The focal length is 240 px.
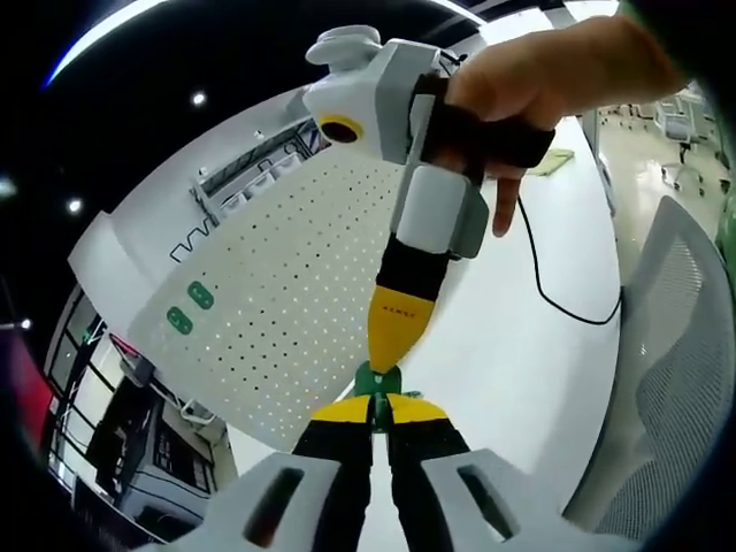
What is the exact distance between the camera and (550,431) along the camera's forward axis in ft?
0.623

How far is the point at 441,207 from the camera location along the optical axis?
0.279 feet

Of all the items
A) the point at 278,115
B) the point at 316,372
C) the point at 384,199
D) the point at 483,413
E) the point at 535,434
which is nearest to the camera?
the point at 535,434

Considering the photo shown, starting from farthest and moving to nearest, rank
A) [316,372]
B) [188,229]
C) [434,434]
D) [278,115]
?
[278,115] → [188,229] → [316,372] → [434,434]

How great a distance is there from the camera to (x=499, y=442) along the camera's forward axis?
223 millimetres

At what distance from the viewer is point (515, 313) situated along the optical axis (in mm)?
358

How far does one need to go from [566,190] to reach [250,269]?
0.790 metres

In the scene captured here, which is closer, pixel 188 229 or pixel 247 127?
pixel 188 229

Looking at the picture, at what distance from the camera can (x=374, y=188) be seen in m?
0.459

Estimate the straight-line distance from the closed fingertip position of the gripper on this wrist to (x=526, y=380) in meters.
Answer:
0.266

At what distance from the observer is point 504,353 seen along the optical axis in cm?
31.9

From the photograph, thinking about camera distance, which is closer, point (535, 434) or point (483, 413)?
point (535, 434)

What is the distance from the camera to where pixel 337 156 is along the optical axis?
15.88 inches

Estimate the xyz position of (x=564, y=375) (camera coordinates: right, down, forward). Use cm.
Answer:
(25.0, 12.4, 23.0)

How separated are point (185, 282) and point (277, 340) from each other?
17.3cm

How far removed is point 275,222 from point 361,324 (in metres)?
0.242

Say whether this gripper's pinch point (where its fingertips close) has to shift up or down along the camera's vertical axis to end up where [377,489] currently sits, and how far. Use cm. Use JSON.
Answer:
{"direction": "down", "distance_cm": 24.3}

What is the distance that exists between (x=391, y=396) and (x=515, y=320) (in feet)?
1.091

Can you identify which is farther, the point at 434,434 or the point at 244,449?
the point at 244,449

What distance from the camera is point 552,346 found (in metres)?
0.271

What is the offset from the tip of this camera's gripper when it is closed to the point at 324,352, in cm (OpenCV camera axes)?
(-8.5, 7.5, 28.8)

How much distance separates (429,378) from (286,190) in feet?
1.255

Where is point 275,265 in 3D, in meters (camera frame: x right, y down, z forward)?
(-0.152, -0.025, 0.353)

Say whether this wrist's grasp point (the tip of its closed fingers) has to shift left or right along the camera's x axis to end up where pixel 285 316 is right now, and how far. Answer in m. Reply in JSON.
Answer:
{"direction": "left", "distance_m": 0.138}

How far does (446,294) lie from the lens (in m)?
0.501

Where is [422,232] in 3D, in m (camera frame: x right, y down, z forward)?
(0.018, -0.018, 0.089)

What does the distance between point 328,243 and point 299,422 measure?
1.096ft
